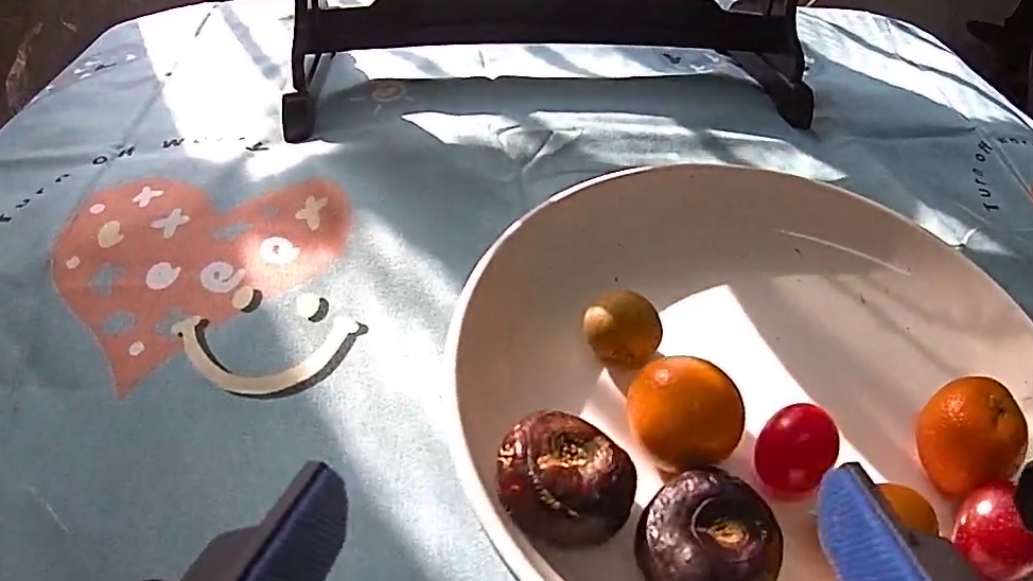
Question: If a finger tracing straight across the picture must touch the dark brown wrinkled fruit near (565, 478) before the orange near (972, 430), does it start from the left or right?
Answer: left

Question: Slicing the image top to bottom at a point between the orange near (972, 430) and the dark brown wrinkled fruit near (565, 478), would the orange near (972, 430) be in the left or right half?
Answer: right

